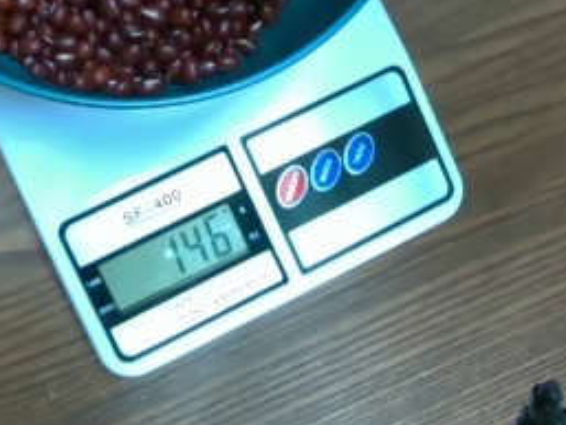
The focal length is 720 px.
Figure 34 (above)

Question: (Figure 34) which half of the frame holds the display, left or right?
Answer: left

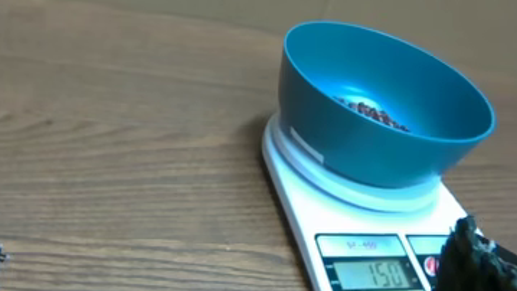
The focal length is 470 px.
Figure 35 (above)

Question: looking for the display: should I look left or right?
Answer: right

